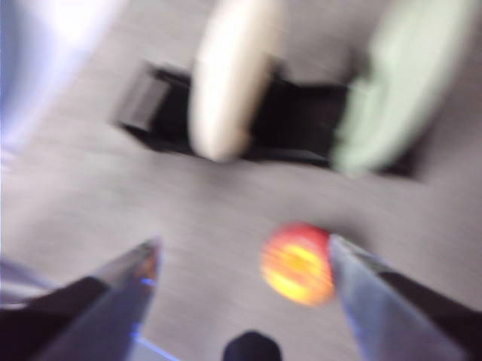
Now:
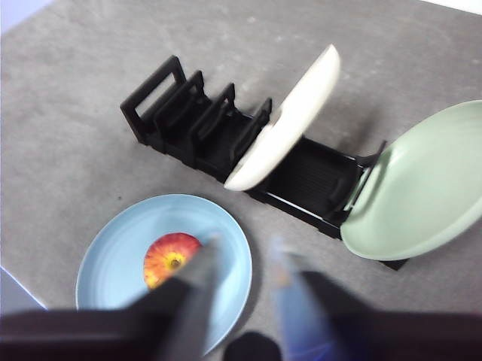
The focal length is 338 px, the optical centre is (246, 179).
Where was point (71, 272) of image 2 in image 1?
hidden
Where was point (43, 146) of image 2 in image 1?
[89, 186]
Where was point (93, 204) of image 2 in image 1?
[131, 217]
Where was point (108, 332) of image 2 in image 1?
on the gripper
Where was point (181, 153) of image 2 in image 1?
[184, 147]
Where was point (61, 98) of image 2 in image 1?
[94, 144]
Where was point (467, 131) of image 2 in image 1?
out of view
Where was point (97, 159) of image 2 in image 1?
[127, 181]
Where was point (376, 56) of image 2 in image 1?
out of view
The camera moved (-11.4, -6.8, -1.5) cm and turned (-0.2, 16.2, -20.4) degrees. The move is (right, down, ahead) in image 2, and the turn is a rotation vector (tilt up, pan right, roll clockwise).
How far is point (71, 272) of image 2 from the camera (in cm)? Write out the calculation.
Match in image 1: hidden, so can't triangulate
Depth by eye: about 42.0 cm
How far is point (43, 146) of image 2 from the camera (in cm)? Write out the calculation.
Match in image 1: (89, 186)
Lens distortion: small
Corrected for the turn = (89, 186) rotated by (0.2, -16.2, 20.4) degrees = (-37, 101)
Parallax in x = -37 - 43 = -80 px
Pixels from centre = -37 - 246 = -283 px
Depth = (focal length * move right - pixels from centre * move ahead) / parallax = (338 * (-11.4) - (-283) * (-1.5)) / (-80) = (-3853.2 - 424.5) / (-80) = -4277.7 / (-80) = 53.5 cm
